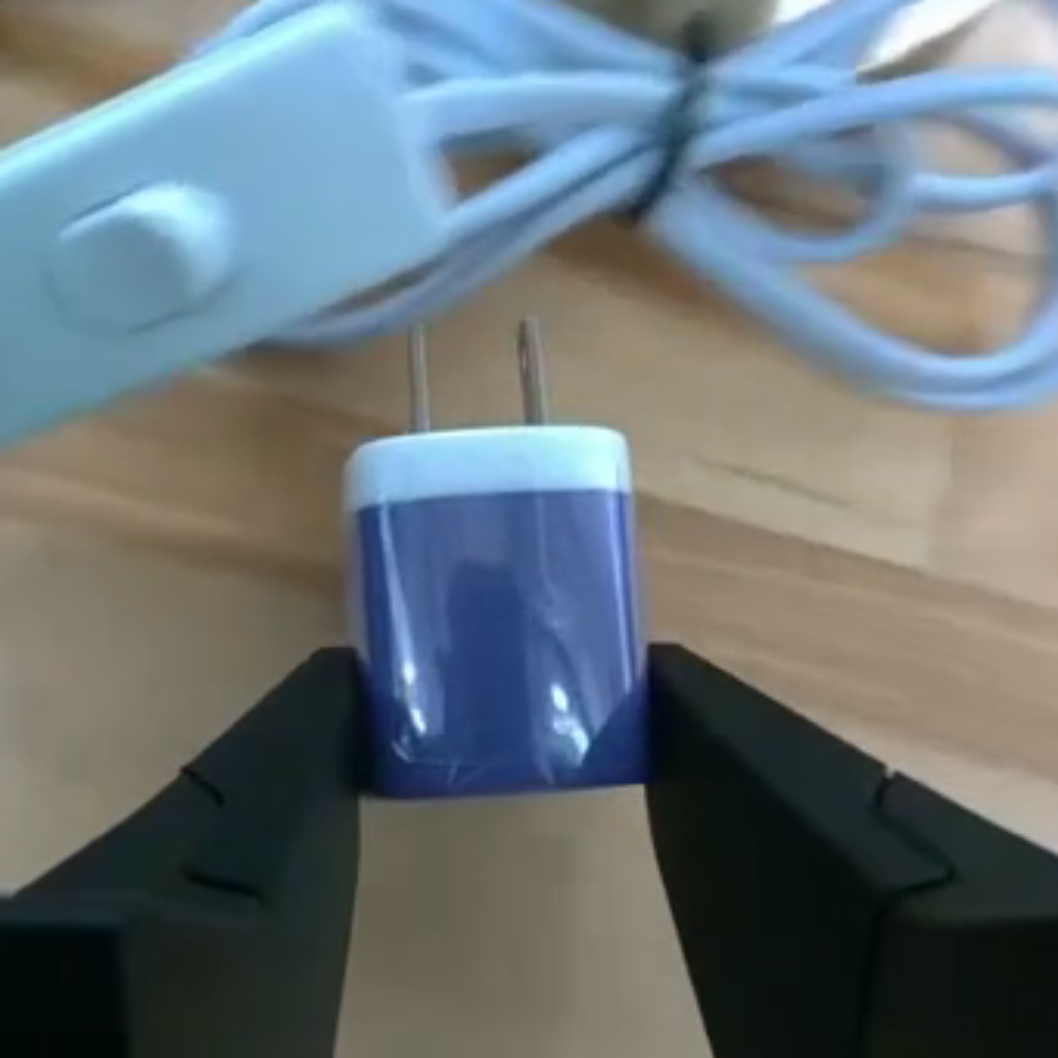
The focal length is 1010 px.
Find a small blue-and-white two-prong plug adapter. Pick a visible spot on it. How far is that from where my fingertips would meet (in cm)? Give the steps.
Where the fingertips would meet: at (509, 683), depth ~ 11.0 cm
Small blue-and-white two-prong plug adapter: at (496, 611), depth ~ 9.4 cm
Forward = object depth - fingertip depth = 9.4 - 11.0 = -1.6 cm
Right of the fingertips ~ -0.3 cm
Down from the fingertips ~ -0.9 cm
Distance = sqrt(forward**2 + right**2 + down**2) = sqrt((-1.6)**2 + (-0.3)**2 + (-0.9)**2) = 1.9 cm
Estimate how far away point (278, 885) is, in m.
0.062
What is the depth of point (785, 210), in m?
0.134
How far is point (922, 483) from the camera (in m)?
0.132
